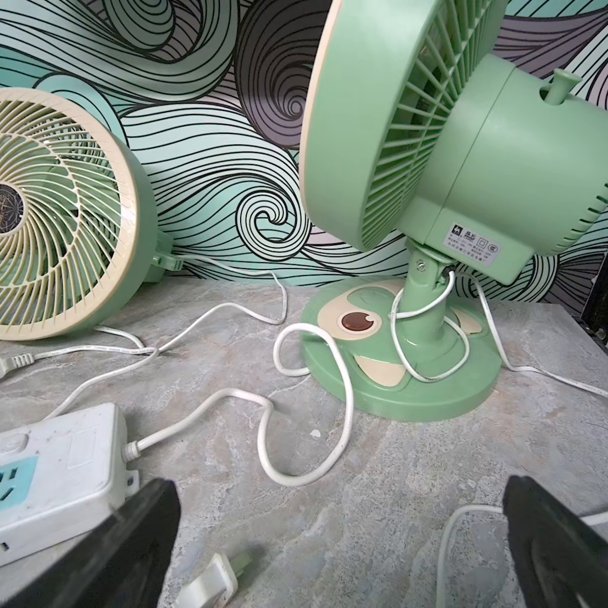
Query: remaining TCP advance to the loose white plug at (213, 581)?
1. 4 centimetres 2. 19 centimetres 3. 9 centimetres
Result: 1.
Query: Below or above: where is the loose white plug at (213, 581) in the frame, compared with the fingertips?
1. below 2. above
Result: 1.
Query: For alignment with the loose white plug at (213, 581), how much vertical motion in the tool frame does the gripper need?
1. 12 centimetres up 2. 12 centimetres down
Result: 2.
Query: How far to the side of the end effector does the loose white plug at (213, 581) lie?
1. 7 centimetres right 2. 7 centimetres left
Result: 2.
